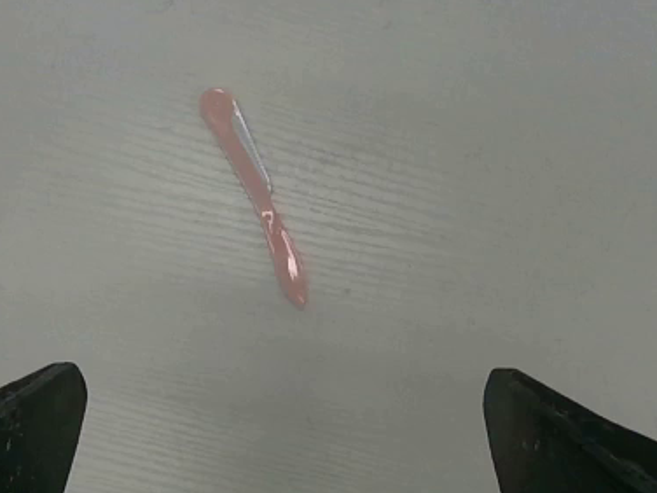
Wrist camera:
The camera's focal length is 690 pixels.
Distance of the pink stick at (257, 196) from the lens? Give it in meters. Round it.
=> 0.31 m
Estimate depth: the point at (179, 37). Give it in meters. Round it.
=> 0.31 m
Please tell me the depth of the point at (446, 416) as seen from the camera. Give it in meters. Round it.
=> 0.31 m
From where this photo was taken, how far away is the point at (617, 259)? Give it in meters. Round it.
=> 0.32 m
